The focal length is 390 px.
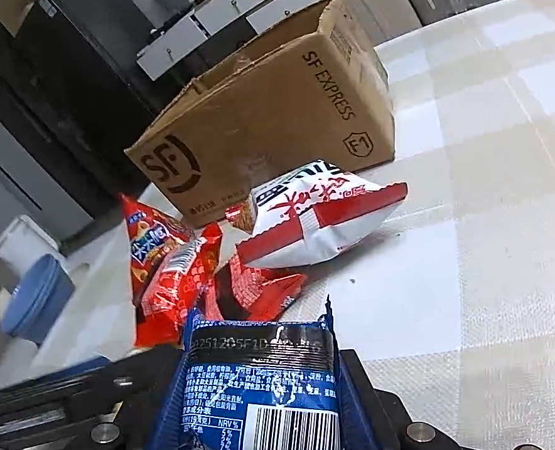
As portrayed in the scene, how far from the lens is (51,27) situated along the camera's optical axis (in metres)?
1.824

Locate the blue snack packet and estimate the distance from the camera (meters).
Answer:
(261, 414), 0.091 meters

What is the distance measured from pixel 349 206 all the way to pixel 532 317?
0.341 feet

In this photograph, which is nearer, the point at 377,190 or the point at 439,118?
the point at 377,190

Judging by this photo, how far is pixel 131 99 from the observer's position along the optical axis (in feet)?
6.890

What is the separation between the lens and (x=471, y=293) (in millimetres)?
158

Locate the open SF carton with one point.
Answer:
(275,125)

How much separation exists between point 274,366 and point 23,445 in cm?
9.6

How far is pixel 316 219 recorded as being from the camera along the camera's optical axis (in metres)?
0.196

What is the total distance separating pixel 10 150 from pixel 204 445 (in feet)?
11.932

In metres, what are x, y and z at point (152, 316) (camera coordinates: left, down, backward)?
(0.078, 0.057, -0.227)

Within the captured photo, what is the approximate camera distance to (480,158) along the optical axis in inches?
8.57

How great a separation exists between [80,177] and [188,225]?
9.612 feet

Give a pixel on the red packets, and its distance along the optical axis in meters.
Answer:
[179, 283], 0.232 meters

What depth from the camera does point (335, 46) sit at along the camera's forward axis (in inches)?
8.99

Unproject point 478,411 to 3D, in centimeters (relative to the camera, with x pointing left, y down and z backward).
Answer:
(-7.7, 6.8, -11.8)

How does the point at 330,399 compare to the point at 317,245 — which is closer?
the point at 330,399

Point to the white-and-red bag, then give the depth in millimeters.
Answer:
(319, 220), 197 millimeters

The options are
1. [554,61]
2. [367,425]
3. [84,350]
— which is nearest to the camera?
[367,425]

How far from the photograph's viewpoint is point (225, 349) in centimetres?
10.7

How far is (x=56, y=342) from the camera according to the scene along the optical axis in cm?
41.7
